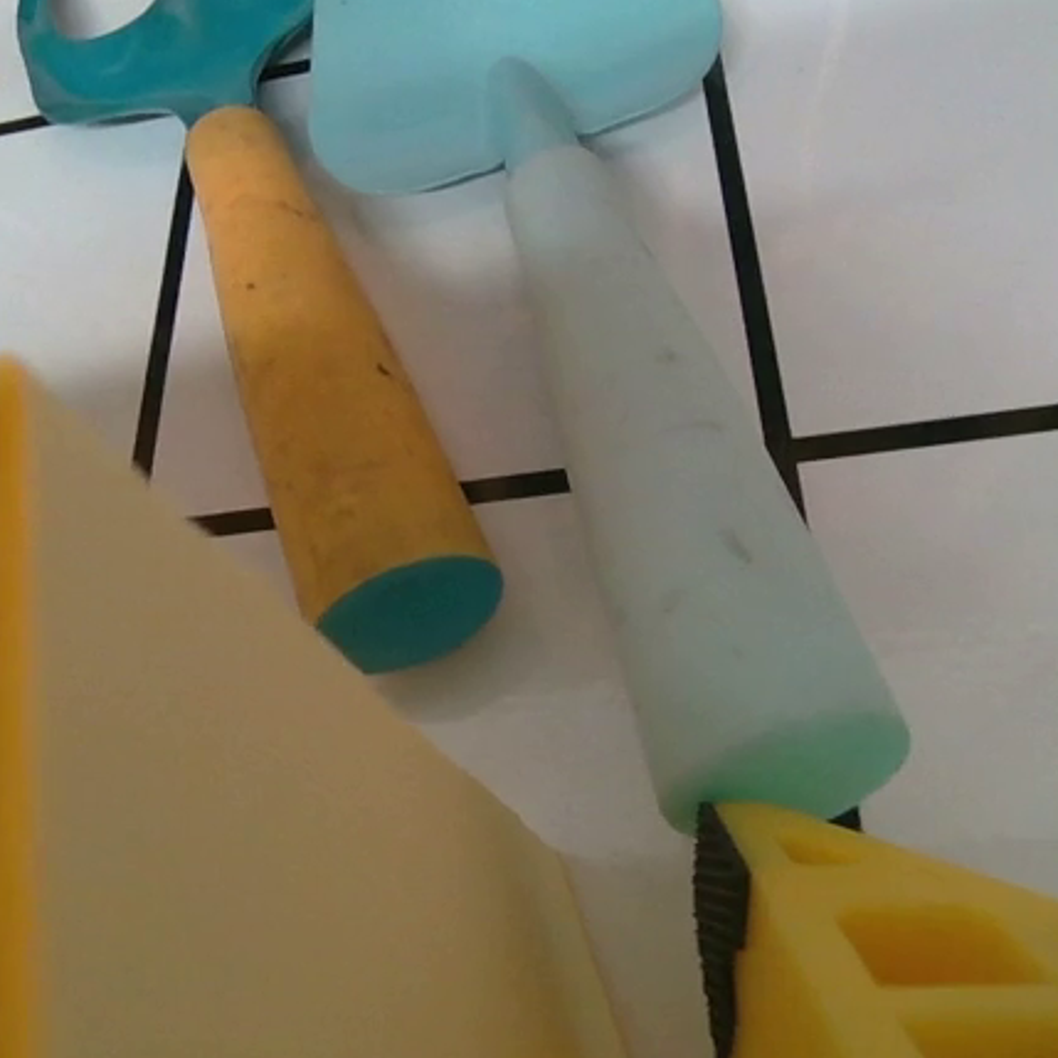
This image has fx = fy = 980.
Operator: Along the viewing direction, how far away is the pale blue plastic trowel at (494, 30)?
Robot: ~6.7 inches
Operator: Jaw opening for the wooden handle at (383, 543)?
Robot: ~0.9 inches
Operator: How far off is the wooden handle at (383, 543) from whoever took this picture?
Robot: ~4.5 inches
